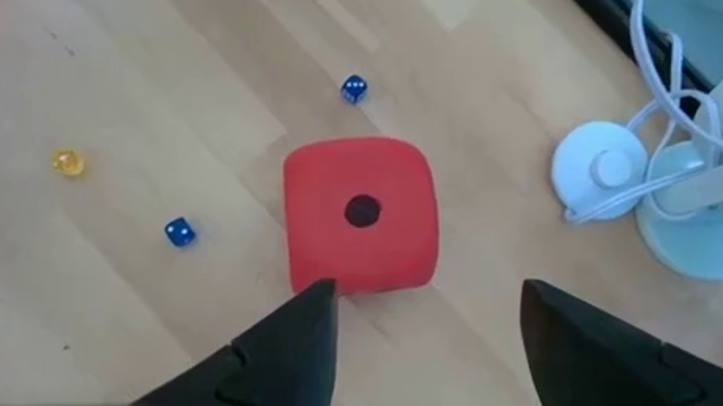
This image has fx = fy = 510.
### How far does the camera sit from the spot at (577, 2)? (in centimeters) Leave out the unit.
39.6

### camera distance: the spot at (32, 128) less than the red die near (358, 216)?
No.

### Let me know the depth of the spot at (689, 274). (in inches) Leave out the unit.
13.9

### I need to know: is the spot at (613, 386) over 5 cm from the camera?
Yes.

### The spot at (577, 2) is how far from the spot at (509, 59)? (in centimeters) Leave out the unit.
7.8

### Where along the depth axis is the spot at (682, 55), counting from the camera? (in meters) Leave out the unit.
0.377

